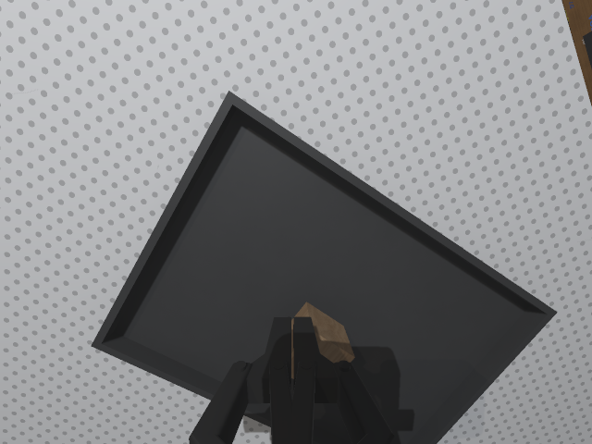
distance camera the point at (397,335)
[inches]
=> 8.1
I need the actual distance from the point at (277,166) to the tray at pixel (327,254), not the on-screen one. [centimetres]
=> 7.3
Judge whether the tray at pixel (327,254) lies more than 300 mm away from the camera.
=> No
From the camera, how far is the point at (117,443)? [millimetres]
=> 221
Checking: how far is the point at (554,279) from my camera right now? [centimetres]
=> 20.4
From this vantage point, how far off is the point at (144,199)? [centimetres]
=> 17.5
